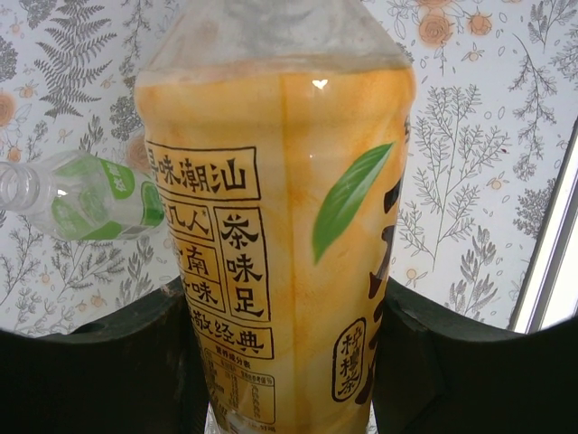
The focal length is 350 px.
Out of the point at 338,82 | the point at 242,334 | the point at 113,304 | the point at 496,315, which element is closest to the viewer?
the point at 338,82

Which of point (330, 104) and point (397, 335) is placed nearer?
point (330, 104)

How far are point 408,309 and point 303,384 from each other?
0.105ft

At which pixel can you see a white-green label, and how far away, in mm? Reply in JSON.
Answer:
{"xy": [87, 194], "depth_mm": 249}

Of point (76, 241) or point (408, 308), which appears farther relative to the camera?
point (76, 241)

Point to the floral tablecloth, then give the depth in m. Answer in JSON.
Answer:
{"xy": [470, 163], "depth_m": 0.313}

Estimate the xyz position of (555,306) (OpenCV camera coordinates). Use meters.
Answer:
(0.227, 0.074, 0.294)

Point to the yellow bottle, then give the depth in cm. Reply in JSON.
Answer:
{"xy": [280, 208], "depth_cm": 6.9}

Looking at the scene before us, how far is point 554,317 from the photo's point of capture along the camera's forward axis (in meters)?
0.294

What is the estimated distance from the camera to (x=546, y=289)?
296 mm

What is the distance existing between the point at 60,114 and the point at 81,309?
217mm

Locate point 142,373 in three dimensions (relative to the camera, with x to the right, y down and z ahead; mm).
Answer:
(-28, 31, 69)

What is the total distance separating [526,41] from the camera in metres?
0.311

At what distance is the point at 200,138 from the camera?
65 millimetres

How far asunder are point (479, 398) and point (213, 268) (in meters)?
0.053

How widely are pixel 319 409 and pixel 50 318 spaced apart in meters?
0.394

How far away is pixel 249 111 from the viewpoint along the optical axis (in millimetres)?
62

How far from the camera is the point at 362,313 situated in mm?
86

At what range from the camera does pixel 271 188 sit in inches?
2.63

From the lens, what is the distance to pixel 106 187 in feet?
0.866
